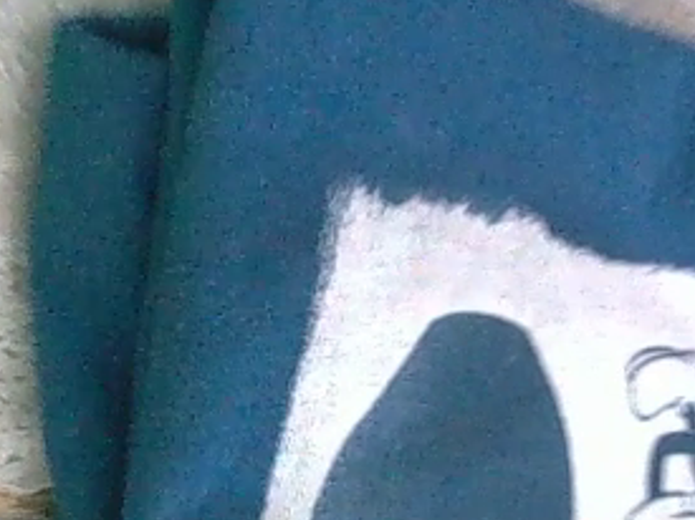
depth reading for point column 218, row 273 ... 169 mm
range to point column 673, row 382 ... 231 mm
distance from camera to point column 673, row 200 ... 228 mm
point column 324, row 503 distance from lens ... 184 mm
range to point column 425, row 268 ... 193 mm
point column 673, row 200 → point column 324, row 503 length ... 109 mm
